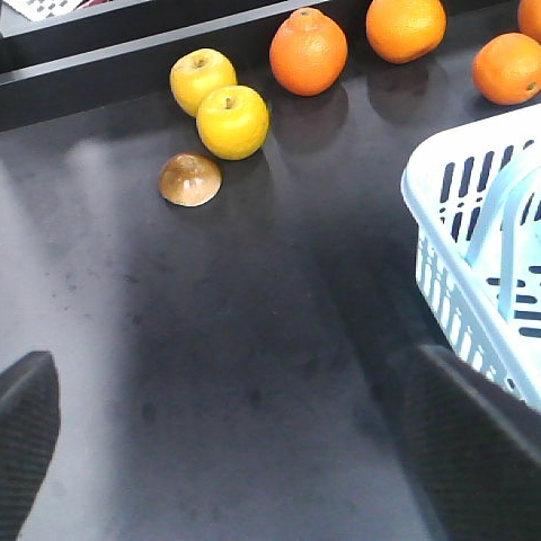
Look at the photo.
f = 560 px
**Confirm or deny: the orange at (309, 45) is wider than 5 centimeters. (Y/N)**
Y

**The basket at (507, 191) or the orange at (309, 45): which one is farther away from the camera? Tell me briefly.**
the orange

